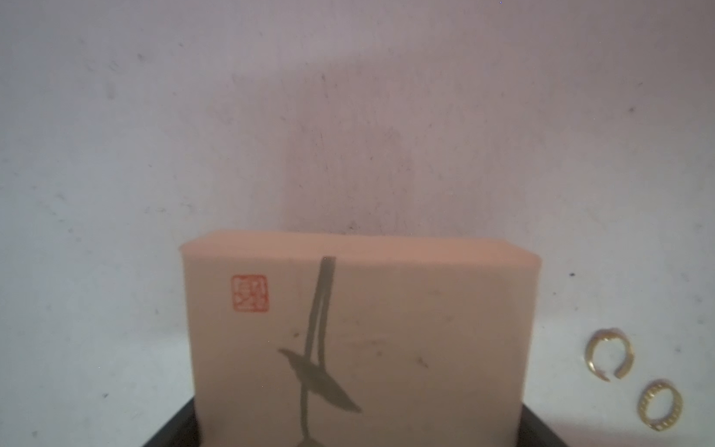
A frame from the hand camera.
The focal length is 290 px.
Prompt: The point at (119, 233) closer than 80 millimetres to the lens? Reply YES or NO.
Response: NO

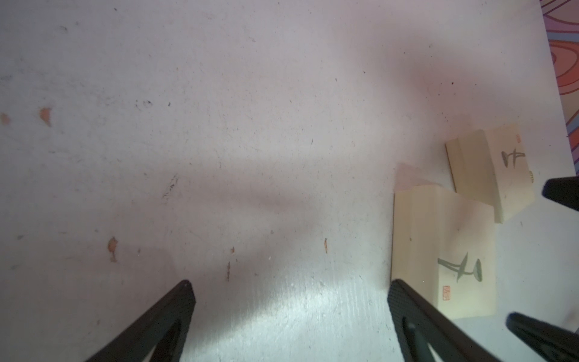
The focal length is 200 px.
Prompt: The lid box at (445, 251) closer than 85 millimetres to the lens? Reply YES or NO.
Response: NO

